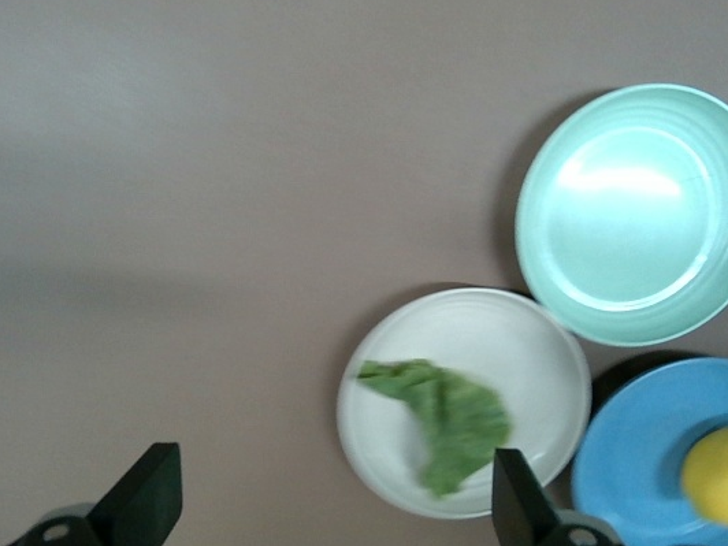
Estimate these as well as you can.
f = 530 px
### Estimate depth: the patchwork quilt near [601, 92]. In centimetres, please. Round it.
no patchwork quilt in view

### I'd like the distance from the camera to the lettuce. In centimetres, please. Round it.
around 43 cm

